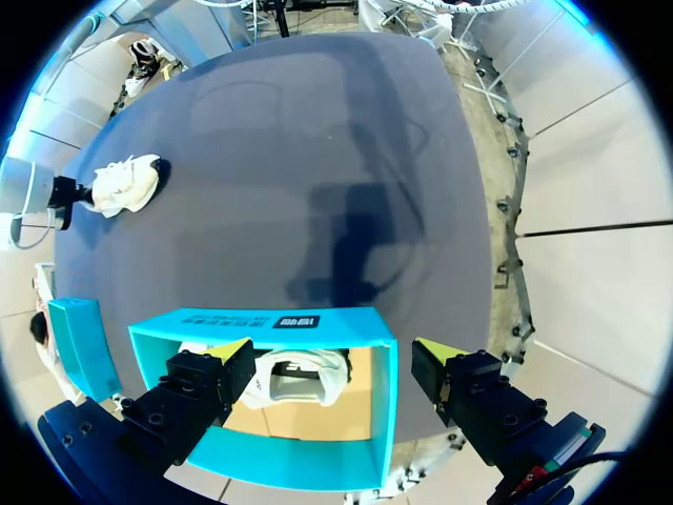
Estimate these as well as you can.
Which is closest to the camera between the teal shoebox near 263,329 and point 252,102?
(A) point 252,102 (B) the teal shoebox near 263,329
(B) the teal shoebox near 263,329
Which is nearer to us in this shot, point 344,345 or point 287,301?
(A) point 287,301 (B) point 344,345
(B) point 344,345
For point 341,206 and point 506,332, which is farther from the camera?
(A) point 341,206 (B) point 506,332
(B) point 506,332
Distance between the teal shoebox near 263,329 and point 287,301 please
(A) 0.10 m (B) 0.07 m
(A) 0.10 m
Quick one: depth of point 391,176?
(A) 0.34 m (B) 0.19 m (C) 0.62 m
(A) 0.34 m
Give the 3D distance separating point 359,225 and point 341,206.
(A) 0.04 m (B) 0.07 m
(A) 0.04 m
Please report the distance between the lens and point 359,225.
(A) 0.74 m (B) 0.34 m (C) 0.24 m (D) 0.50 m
(B) 0.34 m
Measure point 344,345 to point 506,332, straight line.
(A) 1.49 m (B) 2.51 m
(A) 1.49 m
